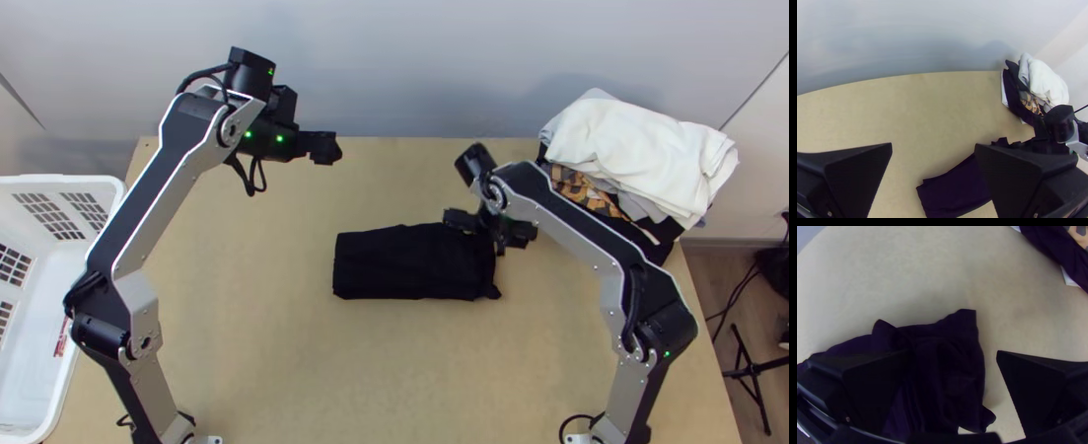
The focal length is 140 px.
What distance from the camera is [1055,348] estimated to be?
0.155 metres

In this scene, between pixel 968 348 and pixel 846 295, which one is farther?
pixel 846 295

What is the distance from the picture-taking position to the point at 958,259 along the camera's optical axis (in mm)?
152

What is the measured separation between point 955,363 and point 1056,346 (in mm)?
156

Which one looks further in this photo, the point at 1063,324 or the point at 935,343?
the point at 1063,324

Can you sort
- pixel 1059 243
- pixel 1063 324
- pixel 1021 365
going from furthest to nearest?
1. pixel 1063 324
2. pixel 1059 243
3. pixel 1021 365

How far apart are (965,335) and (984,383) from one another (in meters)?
0.077

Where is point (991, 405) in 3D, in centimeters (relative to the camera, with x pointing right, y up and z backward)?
(6.6, -10.3, -17.1)

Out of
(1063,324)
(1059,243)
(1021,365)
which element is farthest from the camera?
(1063,324)

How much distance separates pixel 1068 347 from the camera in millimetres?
152

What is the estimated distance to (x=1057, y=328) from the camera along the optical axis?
5.96 inches

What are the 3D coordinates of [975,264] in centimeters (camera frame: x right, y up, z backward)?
(3.9, 8.6, -15.1)

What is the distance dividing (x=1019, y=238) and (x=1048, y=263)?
2.35 inches

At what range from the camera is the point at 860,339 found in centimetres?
14.6

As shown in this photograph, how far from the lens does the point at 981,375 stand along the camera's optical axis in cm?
14.0

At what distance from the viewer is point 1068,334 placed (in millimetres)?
150

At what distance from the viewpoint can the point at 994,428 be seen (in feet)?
0.578

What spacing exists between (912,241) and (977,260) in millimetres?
91

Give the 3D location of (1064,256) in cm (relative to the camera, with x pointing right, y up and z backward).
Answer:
(15.7, 9.7, -10.3)

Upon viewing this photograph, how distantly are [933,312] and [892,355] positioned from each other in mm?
94

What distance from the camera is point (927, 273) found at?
0.157 meters

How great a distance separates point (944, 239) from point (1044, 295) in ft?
0.514
